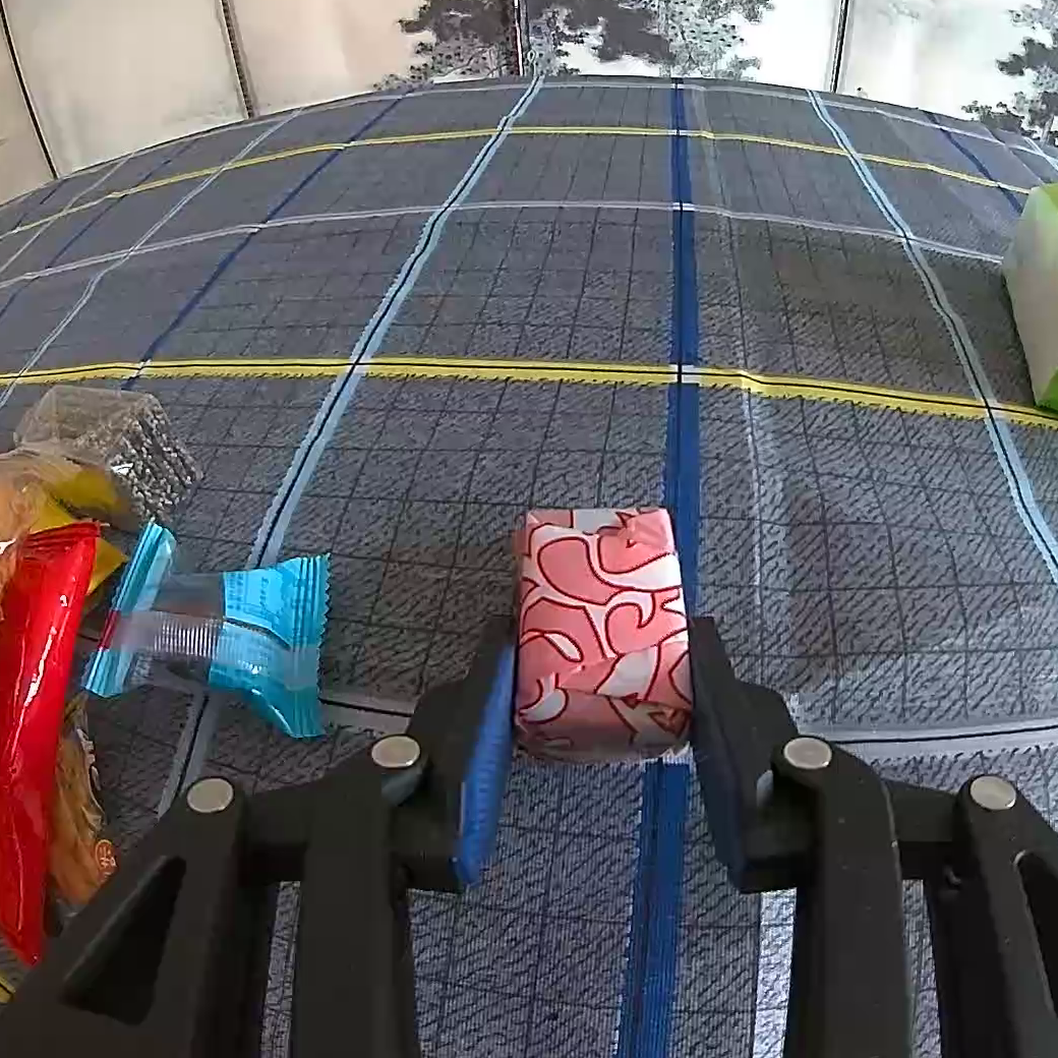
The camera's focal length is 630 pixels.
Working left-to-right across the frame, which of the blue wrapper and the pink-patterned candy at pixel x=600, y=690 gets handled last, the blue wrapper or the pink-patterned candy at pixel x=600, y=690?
The pink-patterned candy.
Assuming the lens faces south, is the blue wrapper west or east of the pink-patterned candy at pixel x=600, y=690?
East.
